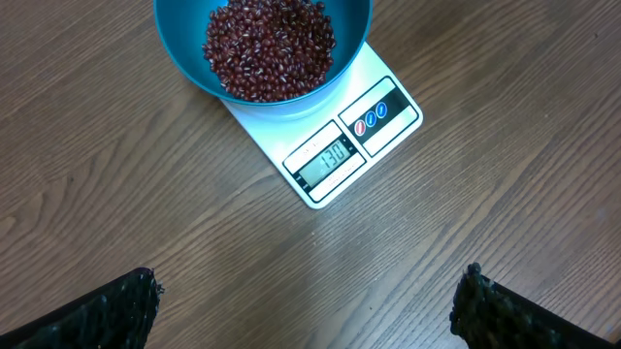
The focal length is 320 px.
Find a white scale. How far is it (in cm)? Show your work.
Position in the image: (326, 135)
Edge pixels: (269, 157), (384, 63)
Apparent size = sqrt((384 - 269)^2 + (157 - 63)^2) = 149 px
True size: about 15.1 cm
Distance = focal length * true size / apparent size = 320 * 15.1 / 149 = 32.4 cm
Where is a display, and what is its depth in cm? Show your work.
Position in the image: (333, 156)
Edge pixels: (305, 179), (344, 147)
Apparent size = sqrt((344 - 305)^2 + (179 - 147)^2) = 50 px
True size: about 5.0 cm
Distance = focal length * true size / apparent size = 320 * 5.0 / 50 = 32.0 cm
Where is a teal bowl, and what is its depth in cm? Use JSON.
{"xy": [181, 15], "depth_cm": 26.1}
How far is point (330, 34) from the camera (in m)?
0.297
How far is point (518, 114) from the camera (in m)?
0.344
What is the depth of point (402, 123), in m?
0.323
